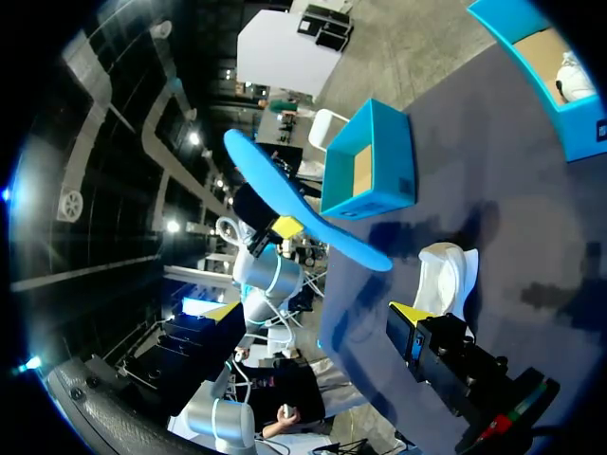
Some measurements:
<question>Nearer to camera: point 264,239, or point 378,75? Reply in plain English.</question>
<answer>Point 264,239 is closest.</answer>
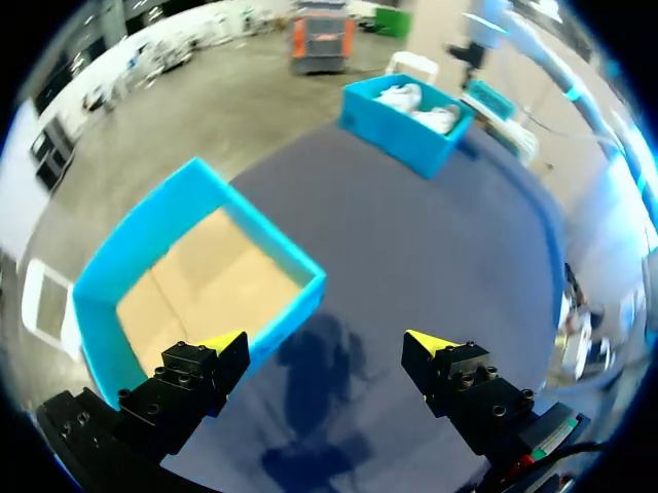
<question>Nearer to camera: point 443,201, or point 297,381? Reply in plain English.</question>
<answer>Point 297,381 is closest.</answer>
